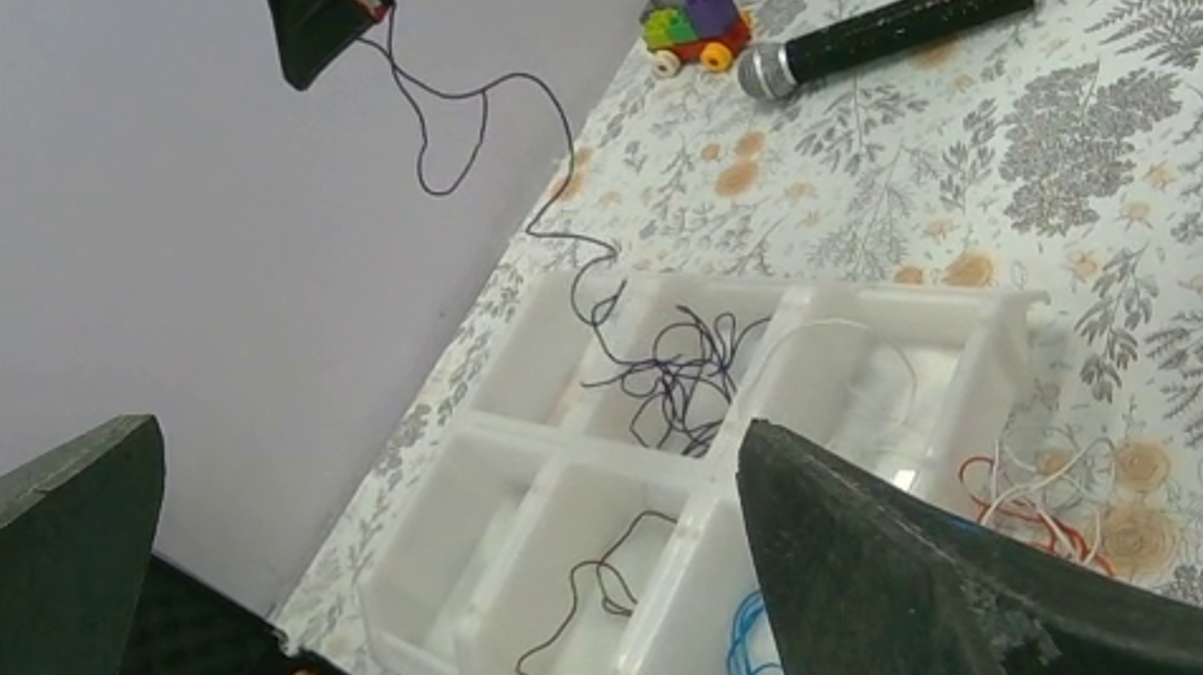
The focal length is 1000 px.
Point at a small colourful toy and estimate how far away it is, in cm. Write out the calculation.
Position in the image: (708, 29)
Endpoints: (653, 62), (743, 10)
Apparent size = √((743 - 653)² + (62 - 10)²) = 104 px
Actual size ≈ 10.3 cm
Distance = focal length × actual size / apparent size = 1000 × 10.3 / 104 = 99.0 cm
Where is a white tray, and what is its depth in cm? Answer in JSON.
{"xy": [539, 479], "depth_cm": 66.4}
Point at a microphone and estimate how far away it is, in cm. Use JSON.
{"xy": [966, 3], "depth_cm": 75.9}
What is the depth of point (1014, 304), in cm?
53.9
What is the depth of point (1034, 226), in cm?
63.5
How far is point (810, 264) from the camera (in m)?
0.735
